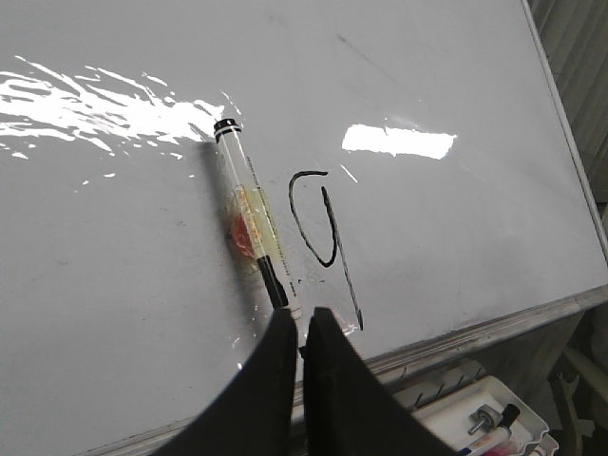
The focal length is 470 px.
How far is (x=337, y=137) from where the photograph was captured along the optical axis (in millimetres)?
346

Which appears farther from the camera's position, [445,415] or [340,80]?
[445,415]

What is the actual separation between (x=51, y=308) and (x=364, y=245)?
19.8cm

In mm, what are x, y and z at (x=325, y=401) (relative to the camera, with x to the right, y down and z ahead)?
(3, 31, 75)

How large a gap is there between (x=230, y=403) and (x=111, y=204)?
0.17 meters

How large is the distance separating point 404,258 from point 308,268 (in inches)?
3.85

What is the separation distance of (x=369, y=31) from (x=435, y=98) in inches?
3.72

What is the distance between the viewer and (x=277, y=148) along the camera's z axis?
0.30 meters

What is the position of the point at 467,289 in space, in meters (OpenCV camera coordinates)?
(0.138, 0.068, 0.397)

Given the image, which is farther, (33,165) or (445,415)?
(445,415)

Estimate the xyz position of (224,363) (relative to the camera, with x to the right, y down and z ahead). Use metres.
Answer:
(-0.040, 0.077, 0.235)

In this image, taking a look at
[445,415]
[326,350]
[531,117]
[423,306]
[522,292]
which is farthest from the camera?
[531,117]

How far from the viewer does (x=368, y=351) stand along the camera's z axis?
298 mm

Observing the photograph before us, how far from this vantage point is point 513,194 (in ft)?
1.63

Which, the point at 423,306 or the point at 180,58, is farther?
the point at 423,306

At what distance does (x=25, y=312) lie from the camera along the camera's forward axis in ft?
0.63

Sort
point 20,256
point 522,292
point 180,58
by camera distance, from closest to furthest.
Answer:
1. point 20,256
2. point 180,58
3. point 522,292

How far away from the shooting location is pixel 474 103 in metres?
0.50

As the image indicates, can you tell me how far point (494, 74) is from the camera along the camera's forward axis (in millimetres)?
549

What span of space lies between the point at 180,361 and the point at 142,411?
0.086 ft

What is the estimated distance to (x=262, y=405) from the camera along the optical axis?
7.2 cm

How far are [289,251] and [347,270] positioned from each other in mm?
49

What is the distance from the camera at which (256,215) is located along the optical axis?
9.95 inches
